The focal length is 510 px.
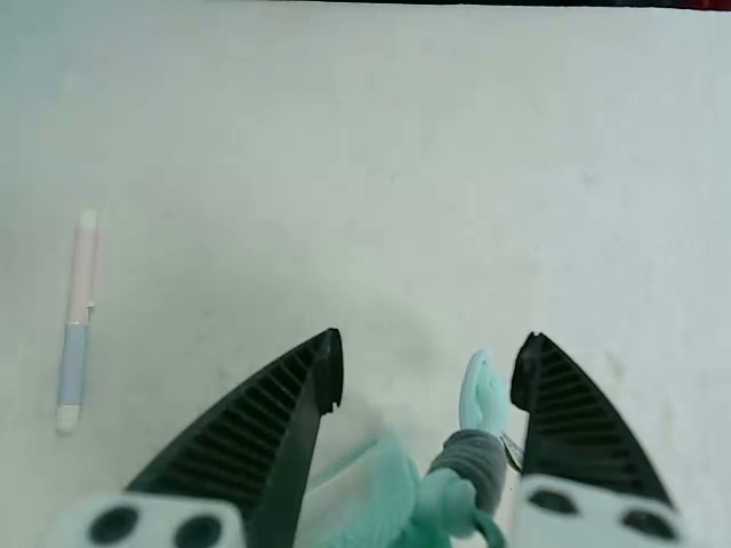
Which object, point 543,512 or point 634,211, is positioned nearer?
point 543,512

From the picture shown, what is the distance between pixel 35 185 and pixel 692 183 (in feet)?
1.329

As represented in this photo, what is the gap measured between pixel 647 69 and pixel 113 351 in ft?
1.197

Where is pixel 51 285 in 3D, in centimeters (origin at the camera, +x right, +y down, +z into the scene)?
(-19.8, 0.7, 31.4)

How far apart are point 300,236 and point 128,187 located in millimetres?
117

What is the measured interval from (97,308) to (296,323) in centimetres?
12.1

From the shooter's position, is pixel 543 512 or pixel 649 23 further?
pixel 649 23

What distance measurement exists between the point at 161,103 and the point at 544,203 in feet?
0.832

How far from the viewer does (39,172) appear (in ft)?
1.098

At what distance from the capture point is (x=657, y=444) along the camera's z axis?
0.900 feet

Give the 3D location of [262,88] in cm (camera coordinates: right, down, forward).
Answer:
(-7.6, -12.2, 33.8)

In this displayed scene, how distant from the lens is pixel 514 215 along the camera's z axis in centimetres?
30.5

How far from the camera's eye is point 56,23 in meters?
0.363

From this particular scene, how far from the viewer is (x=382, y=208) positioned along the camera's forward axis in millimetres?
312

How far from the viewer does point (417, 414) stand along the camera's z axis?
0.922 ft

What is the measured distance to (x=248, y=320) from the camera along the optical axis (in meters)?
0.301

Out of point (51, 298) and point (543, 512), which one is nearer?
point (543, 512)

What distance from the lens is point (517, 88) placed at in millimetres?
324

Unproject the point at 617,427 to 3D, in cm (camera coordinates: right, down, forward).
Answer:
(4.1, 2.6, 9.0)

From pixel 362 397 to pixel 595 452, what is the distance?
0.209 metres

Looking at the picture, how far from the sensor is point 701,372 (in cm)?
28.0
